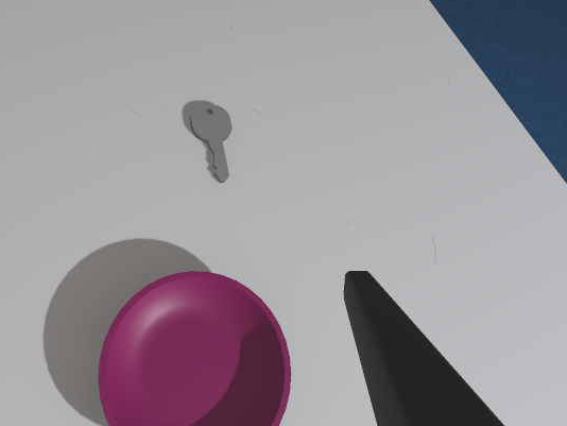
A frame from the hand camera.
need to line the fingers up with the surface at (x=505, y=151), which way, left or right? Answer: right
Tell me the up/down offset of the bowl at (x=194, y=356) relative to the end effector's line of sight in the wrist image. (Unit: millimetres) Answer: 81 millimeters down
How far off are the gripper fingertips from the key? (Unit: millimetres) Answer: 154 millimeters
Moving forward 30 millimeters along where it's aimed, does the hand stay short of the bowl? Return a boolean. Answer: true
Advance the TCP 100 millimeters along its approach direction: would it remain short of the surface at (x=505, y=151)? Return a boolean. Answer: true
